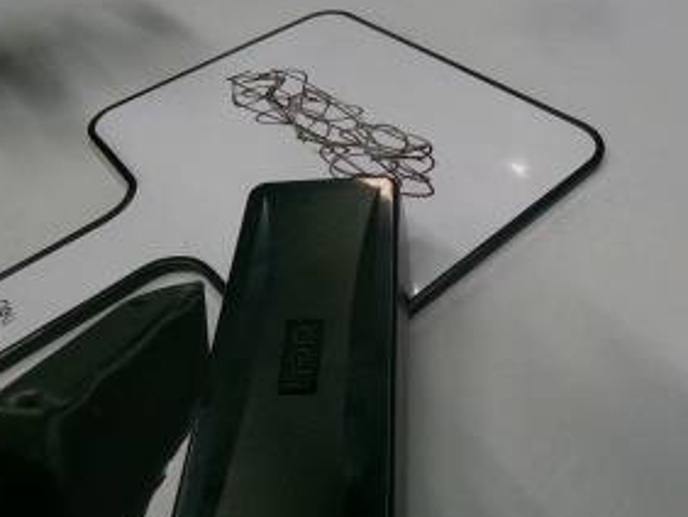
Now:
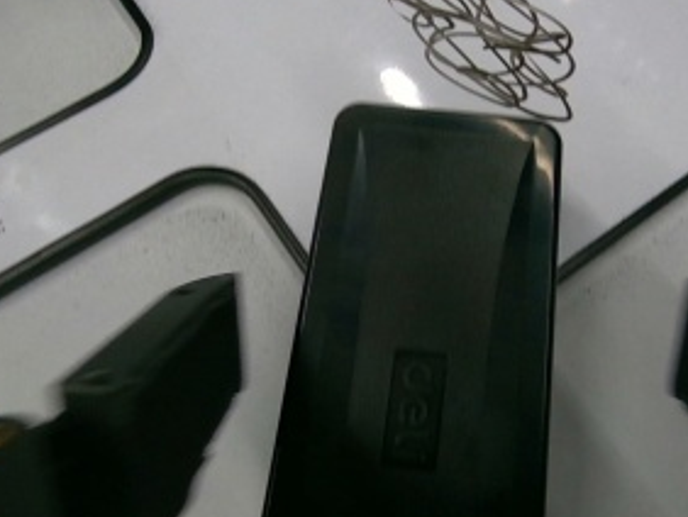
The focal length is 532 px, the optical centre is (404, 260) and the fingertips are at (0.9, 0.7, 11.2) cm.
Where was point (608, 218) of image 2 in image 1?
[464, 249]
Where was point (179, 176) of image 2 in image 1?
[150, 266]
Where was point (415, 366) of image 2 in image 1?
[301, 329]
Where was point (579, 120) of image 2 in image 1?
[439, 194]
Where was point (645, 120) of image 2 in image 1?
[486, 187]
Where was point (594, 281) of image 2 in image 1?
[461, 295]
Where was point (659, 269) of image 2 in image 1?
[509, 281]
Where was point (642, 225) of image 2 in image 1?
[494, 254]
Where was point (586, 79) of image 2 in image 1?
[443, 168]
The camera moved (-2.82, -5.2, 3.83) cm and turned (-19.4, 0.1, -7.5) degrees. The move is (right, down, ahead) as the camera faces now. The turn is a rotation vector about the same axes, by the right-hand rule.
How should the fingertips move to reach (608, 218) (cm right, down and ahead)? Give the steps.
Match in image 1: (464, 249)
Lens distortion: small
Corrected for the turn = (464, 249) rotated by (19.4, -0.1, 7.5) degrees = (480, 70)
Shift in y = 70 − 218 = -148 px
Pixels from centre = 70 − 260 = -190 px
Depth = (focal length × move down − pixels from centre × move ahead) ÷ shift = (532 × (-5.2) − (-190) × 3.83) ÷ (-148) = (-2766.4 − (-727.7)) ÷ (-148) = -2038.7 ÷ (-148) = 13.8 cm
Right of the camera = (x − centre x) × depth ÷ focal length = (608 − 404) × 13.8 ÷ 532 = 5.3 cm
Down from the camera = (y − centre y) × depth ÷ focal length = (218 − 260) × 13.8 ÷ 532 = -1.1 cm
From the fingertips = (right, down, depth) − fingertips = (5.3, -1.1, 13.8) − (0.9, 0.7, 11.2) = (4.4, -1.8, 2.6) cm
If I closed now, would that point be between the fingertips? no
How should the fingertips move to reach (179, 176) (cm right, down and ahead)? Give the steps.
Match in image 1: (150, 266)
Lens distortion: small
Corrected for the turn = (150, 266) rotated by (19.4, -0.1, 7.5) degrees = (146, 43)
Shift in y = 43 − 176 = -133 px
Pixels from centre = 43 − 260 = -217 px
Depth = (focal length × move down − pixels from centre × move ahead) ÷ shift = (532 × (-5.2) − (-217) × 3.83) ÷ (-133) = (-2766.4 − (-831.11)) ÷ (-133) = -1935.29 ÷ (-133) = 14.6 cm
Right of the camera = (x − centre x) × depth ÷ focal length = (179 − 404) × 14.6 ÷ 532 = -6.2 cm
Down from the camera = (y − centre y) × depth ÷ focal length = (176 − 260) × 14.6 ÷ 532 = -2.3 cm
From the fingertips = (right, down, depth) − fingertips = (-6.2, -2.3, 14.6) − (0.9, 0.7, 11.2) = (-7.1, -3.0, 3.4) cm
If I closed now, would that point be between the fingertips? no
